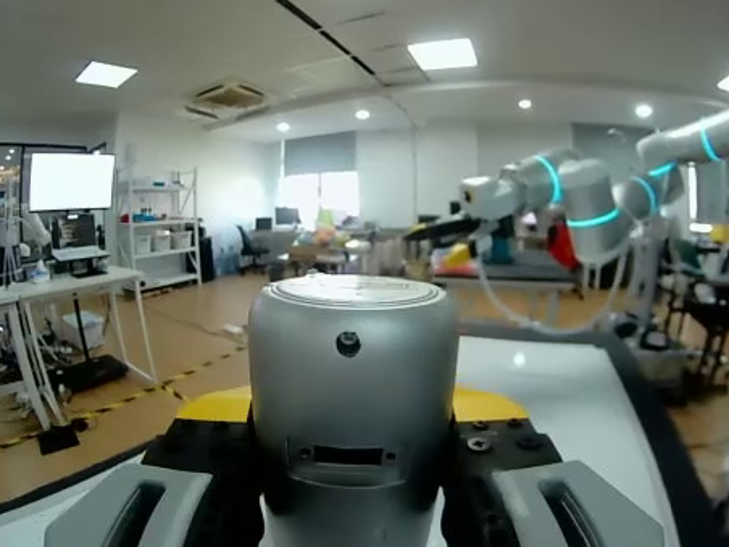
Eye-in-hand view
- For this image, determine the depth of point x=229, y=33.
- about 217.9 cm
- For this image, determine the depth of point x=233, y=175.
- about 533.4 cm
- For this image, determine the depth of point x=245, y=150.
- about 547.1 cm
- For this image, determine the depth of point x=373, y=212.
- about 517.0 cm
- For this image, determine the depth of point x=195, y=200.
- about 455.1 cm
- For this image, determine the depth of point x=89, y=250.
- about 160.4 cm
